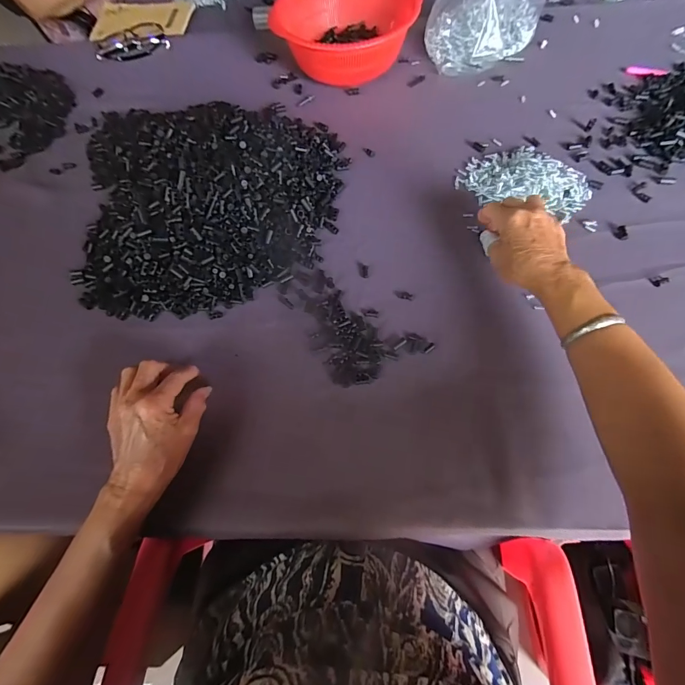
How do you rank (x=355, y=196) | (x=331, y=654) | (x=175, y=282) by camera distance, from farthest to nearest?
(x=355, y=196) > (x=175, y=282) > (x=331, y=654)

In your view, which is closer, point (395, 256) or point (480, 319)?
point (480, 319)

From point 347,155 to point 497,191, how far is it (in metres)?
0.233

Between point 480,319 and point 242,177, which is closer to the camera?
point 480,319

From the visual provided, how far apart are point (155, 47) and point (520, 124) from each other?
740mm

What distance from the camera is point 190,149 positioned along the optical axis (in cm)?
46.6

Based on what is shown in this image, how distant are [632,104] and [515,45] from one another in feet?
0.732

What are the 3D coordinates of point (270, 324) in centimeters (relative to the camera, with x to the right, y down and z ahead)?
(-9.0, -2.2, 43.8)

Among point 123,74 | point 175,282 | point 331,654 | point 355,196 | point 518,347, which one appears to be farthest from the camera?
point 123,74

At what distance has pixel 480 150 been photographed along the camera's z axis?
1.757ft

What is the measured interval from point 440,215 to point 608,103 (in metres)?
0.356

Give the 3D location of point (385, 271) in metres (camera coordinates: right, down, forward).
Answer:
(0.057, -0.092, 0.453)

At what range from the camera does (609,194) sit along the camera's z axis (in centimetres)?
48.1

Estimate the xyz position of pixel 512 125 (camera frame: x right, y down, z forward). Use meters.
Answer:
(0.270, -0.345, 0.554)

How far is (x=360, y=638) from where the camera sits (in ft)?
0.869

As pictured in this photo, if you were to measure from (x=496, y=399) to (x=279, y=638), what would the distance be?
301 mm

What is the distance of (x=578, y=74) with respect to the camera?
59.4cm

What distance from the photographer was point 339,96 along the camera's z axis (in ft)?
2.007

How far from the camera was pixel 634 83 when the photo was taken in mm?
573

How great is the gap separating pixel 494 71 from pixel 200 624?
0.907 meters

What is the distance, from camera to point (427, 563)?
369 mm

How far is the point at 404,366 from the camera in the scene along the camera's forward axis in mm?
401

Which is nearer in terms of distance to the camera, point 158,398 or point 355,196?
point 158,398
